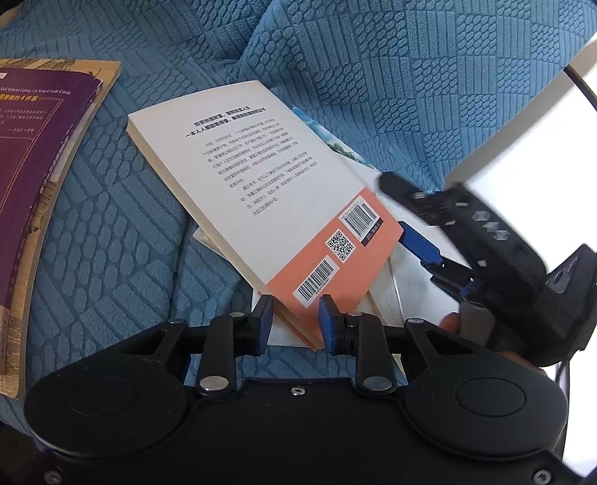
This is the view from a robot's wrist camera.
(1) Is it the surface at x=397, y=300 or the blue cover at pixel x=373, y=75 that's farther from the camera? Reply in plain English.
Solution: It's the blue cover at pixel x=373, y=75.
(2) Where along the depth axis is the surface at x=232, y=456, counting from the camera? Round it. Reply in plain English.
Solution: It's about 4 cm away.
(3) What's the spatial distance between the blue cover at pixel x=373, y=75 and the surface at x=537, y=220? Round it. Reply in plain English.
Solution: Approximately 34 cm.
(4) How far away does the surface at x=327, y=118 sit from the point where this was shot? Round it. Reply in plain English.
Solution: It's roughly 28 cm from the lens.
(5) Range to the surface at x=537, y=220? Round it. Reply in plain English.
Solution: About 32 cm from the camera.
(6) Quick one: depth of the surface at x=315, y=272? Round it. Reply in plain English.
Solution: I'd say 18 cm.
